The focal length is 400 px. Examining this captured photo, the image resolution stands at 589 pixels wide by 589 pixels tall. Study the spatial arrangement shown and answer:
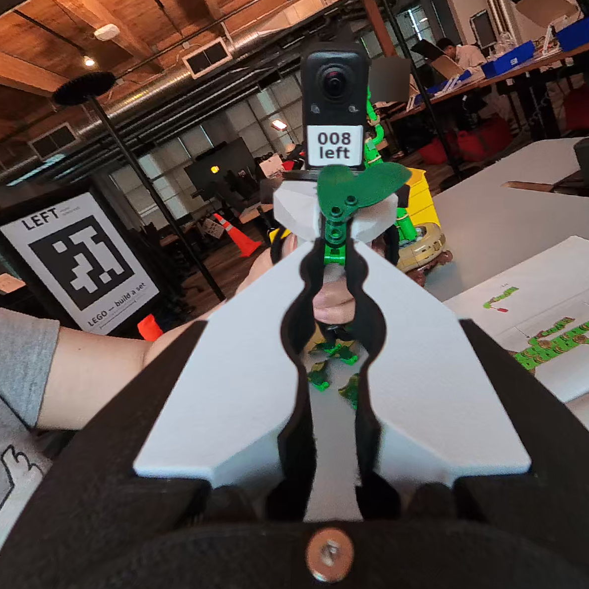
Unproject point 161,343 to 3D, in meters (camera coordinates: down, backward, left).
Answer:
(0.053, -0.471, 0.145)

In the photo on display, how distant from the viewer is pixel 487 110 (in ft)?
12.925

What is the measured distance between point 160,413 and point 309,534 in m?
0.036

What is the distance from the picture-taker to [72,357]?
455 millimetres

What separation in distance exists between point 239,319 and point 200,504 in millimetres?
42

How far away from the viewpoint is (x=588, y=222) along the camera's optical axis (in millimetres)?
401

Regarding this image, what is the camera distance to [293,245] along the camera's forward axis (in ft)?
0.737

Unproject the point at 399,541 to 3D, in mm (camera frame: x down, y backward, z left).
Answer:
(31, -52, -14)

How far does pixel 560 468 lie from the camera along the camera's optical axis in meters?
0.061

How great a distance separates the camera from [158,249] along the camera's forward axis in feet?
13.715

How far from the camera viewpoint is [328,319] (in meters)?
0.277

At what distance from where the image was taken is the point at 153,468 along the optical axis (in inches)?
2.69

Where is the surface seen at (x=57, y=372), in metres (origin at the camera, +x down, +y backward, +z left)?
(0.077, -0.445, 0.239)

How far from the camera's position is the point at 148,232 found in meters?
4.816
